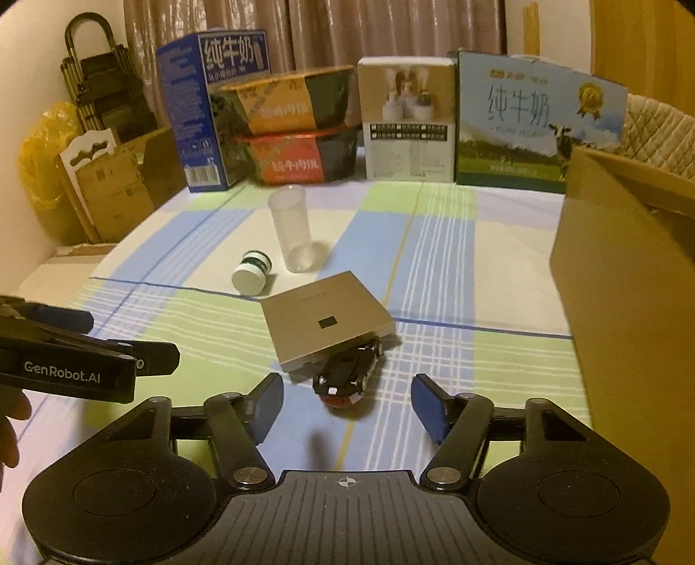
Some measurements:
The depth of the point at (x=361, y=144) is forty-eight centimetres.
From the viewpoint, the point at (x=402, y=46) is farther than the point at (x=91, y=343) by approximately ninety-eight centimetres.
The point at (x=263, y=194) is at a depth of forty-nine centimetres.
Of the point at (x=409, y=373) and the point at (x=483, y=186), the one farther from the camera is the point at (x=483, y=186).
